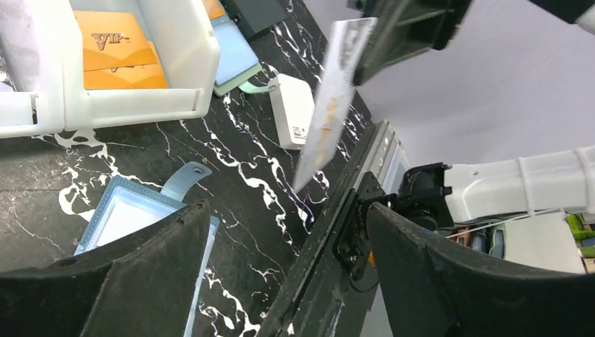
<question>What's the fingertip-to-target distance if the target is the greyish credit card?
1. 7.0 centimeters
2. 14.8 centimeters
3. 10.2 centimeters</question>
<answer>3</answer>
